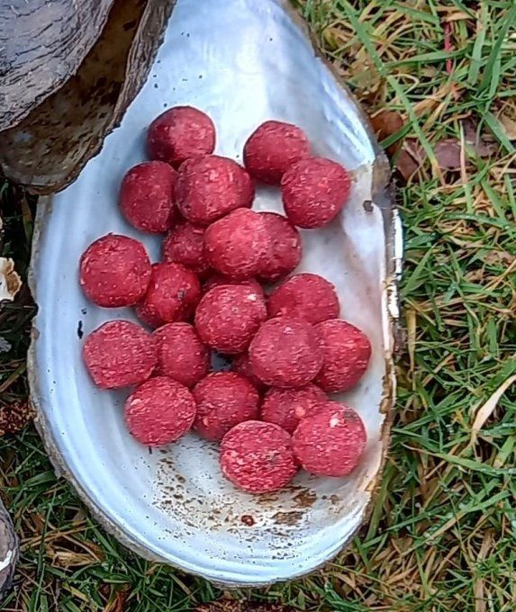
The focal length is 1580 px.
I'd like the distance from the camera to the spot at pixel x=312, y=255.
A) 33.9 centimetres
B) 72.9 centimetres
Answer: A)
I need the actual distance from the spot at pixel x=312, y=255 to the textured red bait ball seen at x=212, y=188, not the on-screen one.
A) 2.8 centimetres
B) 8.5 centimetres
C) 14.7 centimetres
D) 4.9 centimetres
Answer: A)
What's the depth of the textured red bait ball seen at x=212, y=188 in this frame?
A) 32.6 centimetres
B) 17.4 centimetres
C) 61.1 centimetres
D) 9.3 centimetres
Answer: A)
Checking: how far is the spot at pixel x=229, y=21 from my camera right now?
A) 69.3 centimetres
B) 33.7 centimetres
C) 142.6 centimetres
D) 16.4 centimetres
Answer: B)
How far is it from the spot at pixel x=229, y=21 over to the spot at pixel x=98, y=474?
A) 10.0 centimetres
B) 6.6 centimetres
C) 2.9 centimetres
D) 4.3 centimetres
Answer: A)
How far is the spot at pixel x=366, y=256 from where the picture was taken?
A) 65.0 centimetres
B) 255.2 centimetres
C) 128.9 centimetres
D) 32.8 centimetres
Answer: D)
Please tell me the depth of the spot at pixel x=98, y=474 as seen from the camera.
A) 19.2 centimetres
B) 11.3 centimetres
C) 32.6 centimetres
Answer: C)
